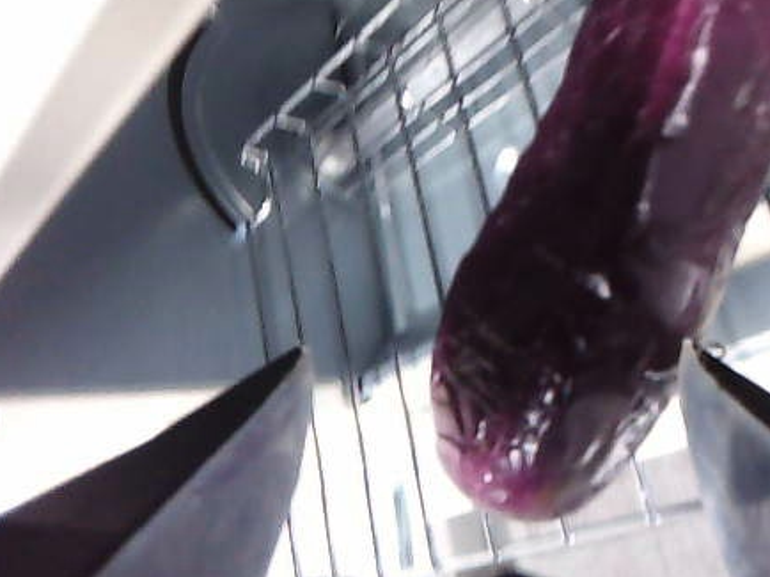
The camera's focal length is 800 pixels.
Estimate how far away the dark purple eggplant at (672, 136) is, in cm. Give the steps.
Physical size ≈ 4.0 cm
Edge pixels: (560, 82), (765, 181)
Apparent size = √((765 − 560)² + (181 − 82)²) = 228 px
Depth = focal length × physical size ÷ apparent size = 800 × 4.0 ÷ 228 = 14.0 cm
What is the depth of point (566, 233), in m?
0.134
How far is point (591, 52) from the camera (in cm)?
14.4
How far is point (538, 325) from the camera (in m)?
0.133
